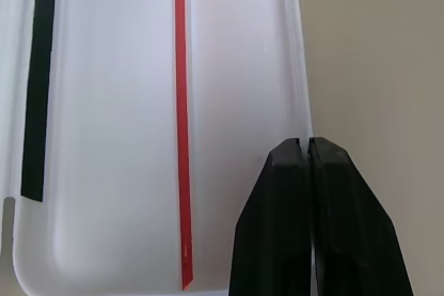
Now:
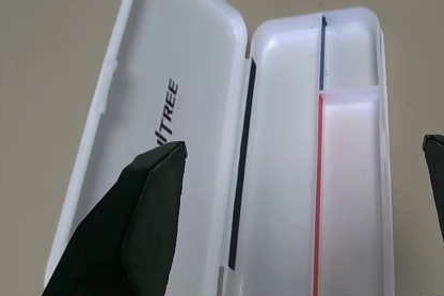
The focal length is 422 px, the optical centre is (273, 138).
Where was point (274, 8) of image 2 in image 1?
out of view
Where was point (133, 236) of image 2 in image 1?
on the gripper
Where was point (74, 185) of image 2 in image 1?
out of view
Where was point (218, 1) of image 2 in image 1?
out of view
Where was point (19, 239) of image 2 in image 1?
out of view
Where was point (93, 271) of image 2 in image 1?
on the gripper
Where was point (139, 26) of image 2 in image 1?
out of view
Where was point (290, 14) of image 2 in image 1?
out of view
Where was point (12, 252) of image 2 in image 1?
out of view
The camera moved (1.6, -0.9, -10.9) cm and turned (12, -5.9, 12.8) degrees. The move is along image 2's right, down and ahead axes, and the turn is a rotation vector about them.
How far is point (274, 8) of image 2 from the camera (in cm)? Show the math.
Match in image 1: out of view, so can't triangulate
Depth ≈ 31.7 cm
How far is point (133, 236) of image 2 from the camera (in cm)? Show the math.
Match in image 1: it moves with the camera, so can't triangulate
Depth ≈ 8.3 cm
